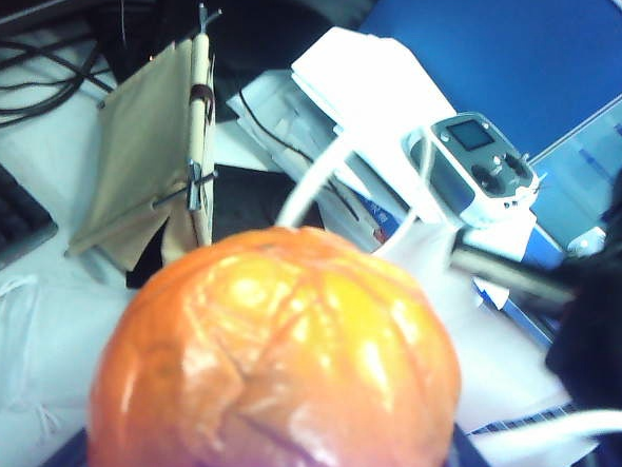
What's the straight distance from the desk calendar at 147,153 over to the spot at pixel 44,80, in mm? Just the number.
186
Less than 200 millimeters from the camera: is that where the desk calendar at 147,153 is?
No
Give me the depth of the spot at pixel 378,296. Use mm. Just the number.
86
